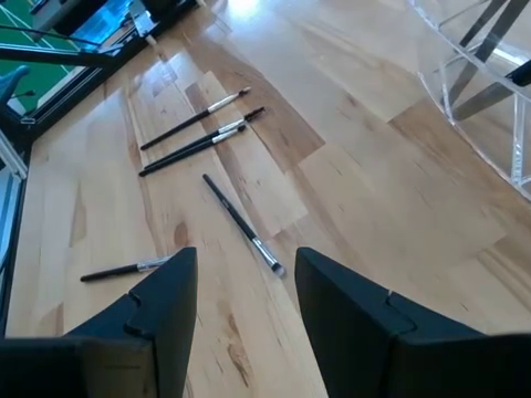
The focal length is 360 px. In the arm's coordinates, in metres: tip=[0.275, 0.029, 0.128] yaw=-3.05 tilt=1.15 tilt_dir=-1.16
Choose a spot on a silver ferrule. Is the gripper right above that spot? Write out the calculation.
Silver ferrule: pixel (269, 258)
Going straight down, the gripper lands at: (381, 365)
Offset right in the picture ≈ -0.057 m
Offset up in the picture ≈ 0.083 m
Picture right, in the arm's axes = (cos(yaw), sin(yaw)) = (cos(-3.05), sin(-3.05)) = (-0.996, -0.091)
Picture up, in the arm's axes = (-sin(yaw), cos(yaw)) = (0.091, -0.996)
Move = offset right × picture right + offset up × picture up = -0.057 × (-0.996, -0.091) + 0.083 × (0.091, -0.996) = (0.064, -0.077) m
Target = tip + move = (0.275, 0.029) + (0.064, -0.077) = (0.339, -0.048) m
Length of the move = √(0.064² + (-0.077)²) = 0.100 m
Lined up (within 0.02 m)? 0.100 ≥ 0.02, so no
